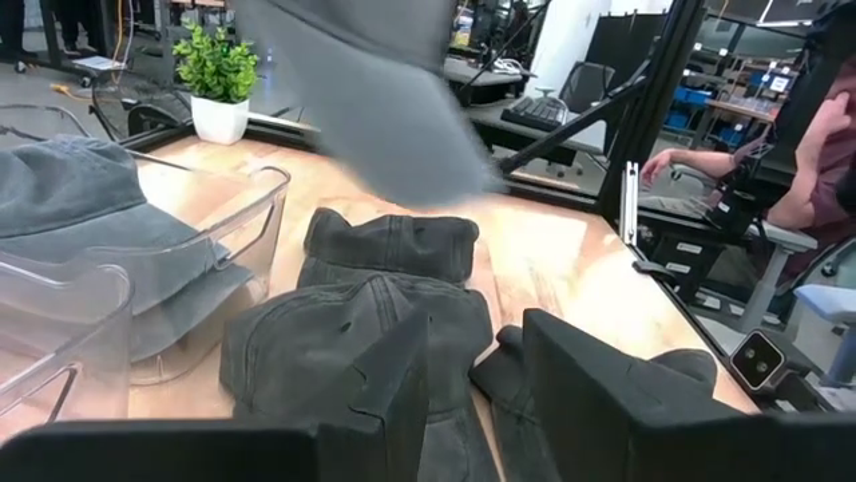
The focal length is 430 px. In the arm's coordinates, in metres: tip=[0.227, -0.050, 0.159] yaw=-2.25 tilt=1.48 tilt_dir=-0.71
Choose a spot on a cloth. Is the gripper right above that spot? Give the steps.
Cloth: pixel (500, 376)
Spot straight below the gripper: below the image
Offset right in the image ≈ 0.075 m
Offset up in the image ≈ 0.153 m
Image right, in the arm's axes = (cos(yaw), sin(yaw)) = (cos(-2.25), sin(-2.25)) = (-0.628, -0.778)
Image up, in the arm's axes = (-sin(yaw), cos(yaw)) = (0.778, -0.628)
Move = offset right × image right + offset up × image up = 0.075 × (-0.628, -0.778) + 0.153 × (0.778, -0.628) = (0.072, -0.154) m
New position = tip + move = (0.227, -0.050) + (0.072, -0.154) = (0.299, -0.204) m
Distance to move = √(0.072² + (-0.154)²) = 0.170 m
Lined up (within 0.02 m)? 0.170 ≥ 0.02, so no
